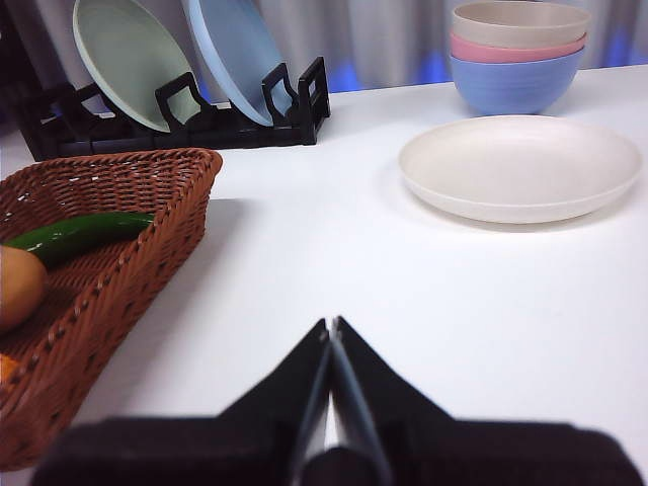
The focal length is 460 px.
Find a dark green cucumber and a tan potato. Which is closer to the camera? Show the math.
Dark green cucumber: at (57, 242), depth ≈ 35.3 cm
Tan potato: at (23, 273), depth ≈ 28.5 cm
Comparison: 28.5 < 35.3
Closer to the camera: tan potato
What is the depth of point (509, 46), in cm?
48.5
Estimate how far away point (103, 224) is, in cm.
37.2
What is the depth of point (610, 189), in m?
0.335
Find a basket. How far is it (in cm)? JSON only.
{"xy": [99, 293], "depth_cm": 23.8}
